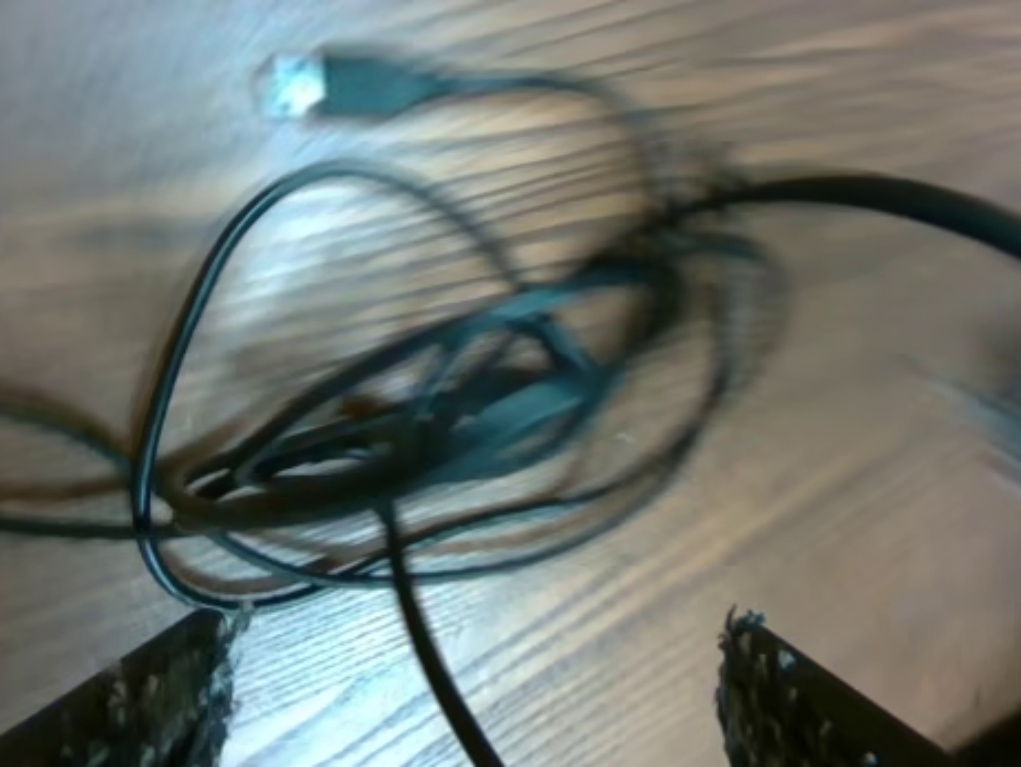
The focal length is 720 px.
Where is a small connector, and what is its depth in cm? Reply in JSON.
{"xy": [343, 85], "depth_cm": 19.3}
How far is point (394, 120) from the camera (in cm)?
20.2
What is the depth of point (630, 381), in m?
0.25
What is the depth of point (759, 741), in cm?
8.4
